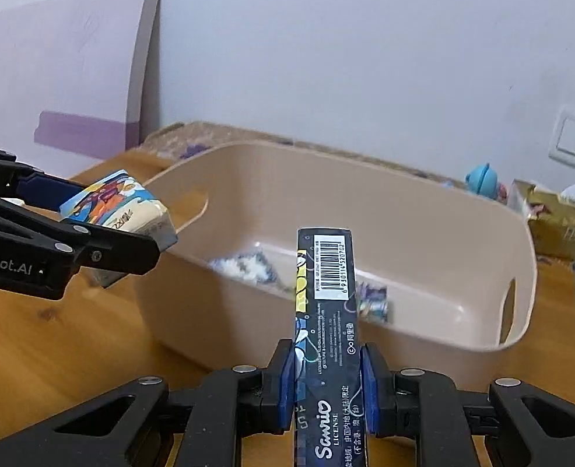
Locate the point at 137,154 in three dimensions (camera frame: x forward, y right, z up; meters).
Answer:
(0.726, -0.264, 0.139)

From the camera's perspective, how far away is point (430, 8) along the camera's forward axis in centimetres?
60.0

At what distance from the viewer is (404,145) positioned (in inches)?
28.46

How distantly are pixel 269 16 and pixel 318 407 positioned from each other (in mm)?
757

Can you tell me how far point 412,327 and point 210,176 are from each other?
240 mm

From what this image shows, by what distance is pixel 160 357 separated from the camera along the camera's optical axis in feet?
1.123

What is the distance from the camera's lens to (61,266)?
0.138 m

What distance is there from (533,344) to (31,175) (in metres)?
0.437

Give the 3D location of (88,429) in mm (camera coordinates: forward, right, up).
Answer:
(74, -41, -38)

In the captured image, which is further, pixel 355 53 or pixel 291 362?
pixel 355 53

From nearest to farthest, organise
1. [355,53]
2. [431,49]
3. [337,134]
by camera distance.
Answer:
1. [431,49]
2. [355,53]
3. [337,134]

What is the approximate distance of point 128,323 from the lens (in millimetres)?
373

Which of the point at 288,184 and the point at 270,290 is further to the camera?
the point at 288,184

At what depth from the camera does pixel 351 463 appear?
0.347ft

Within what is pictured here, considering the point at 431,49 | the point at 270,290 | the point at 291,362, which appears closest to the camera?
the point at 291,362

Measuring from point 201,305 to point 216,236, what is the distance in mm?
178

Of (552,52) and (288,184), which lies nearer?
(288,184)

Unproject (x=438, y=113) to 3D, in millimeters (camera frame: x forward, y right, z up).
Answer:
(671, 246, 201)

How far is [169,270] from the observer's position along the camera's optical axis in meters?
0.274

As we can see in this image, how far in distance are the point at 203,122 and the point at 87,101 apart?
286mm

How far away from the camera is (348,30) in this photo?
677 mm

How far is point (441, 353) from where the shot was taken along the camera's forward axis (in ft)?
0.685

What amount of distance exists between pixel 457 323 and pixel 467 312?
16mm
